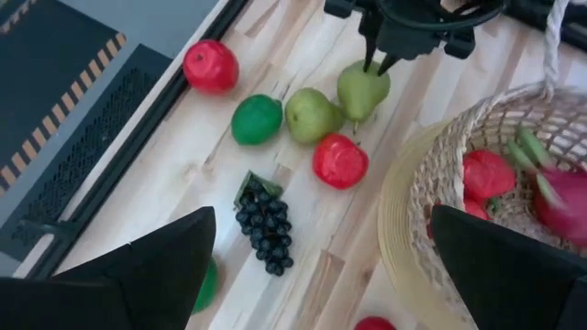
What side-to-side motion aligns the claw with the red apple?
Right: 4.8 cm
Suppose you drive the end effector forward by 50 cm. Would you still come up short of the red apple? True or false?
False
